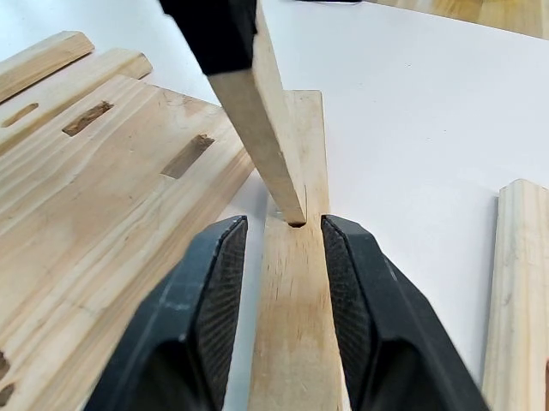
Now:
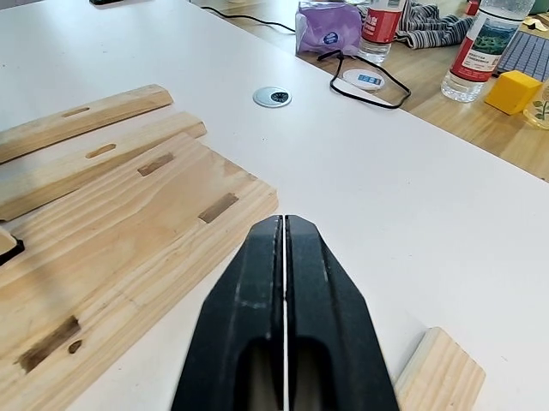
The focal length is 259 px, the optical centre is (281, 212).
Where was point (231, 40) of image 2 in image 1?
out of view
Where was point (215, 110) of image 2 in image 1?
[153, 43]
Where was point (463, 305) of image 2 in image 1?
[522, 158]
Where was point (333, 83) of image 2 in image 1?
out of view
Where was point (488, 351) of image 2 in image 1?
out of view
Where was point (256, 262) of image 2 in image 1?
on the gripper
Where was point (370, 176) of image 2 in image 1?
[367, 67]
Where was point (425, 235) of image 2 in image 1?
[451, 106]
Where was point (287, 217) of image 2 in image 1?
on the gripper
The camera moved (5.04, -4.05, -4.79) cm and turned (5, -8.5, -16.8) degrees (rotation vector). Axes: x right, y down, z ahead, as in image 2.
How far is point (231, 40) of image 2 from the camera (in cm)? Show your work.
Match in image 1: out of view, so can't triangulate
Depth by eye ≈ 49.5 cm
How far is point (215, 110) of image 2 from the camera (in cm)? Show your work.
Match in image 1: (153, 43)
Lens distortion: small
With the camera's turn undone = (153, 43) rotated by (-5, 8.5, 16.8) degrees = (247, 59)
Shift in y = 59 - 110 = -51 px
Pixels from centre = 59 - 212 = -153 px
Depth = (focal length × move down - pixels from centre × move ahead) / shift = (259 × (-4.05) - (-153) × (-4.79)) / (-51) = (-1048.95 - 732.87) / (-51) = -1781.82 / (-51) = 34.9 cm
